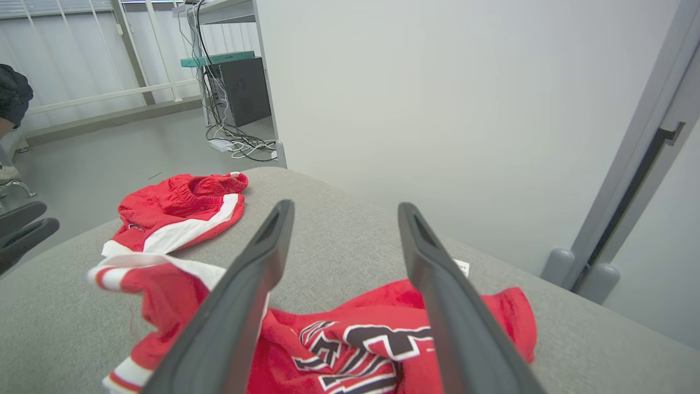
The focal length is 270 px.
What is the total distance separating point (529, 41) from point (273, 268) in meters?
0.524

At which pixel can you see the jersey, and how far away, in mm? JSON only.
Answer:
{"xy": [355, 339], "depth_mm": 175}

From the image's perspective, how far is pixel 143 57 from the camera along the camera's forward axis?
2274 mm

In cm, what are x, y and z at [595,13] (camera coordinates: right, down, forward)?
(34.1, -25.0, 34.6)

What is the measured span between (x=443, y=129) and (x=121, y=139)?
2423 mm

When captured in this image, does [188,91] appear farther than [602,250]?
Yes

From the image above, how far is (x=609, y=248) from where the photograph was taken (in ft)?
1.458

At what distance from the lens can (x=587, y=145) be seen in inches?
16.10

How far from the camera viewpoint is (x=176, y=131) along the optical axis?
2.061 metres

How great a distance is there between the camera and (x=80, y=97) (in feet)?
6.869

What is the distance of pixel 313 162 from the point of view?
0.980 m

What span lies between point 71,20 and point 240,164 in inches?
76.30

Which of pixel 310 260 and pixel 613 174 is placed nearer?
pixel 310 260

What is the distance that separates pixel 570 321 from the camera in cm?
24.9

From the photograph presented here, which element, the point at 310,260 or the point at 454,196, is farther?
the point at 454,196

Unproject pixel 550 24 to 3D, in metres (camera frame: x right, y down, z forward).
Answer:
(0.304, -0.257, 0.385)

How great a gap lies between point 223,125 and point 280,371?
6.991 feet

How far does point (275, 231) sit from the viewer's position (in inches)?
3.50
